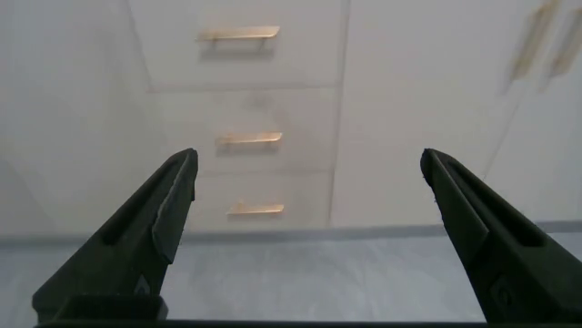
* **depth reading for point x=337, y=167:** 816 mm
* **estimated depth of point x=336, y=113:** 711 mm
* **point x=75, y=15 camera depth:** 553 mm
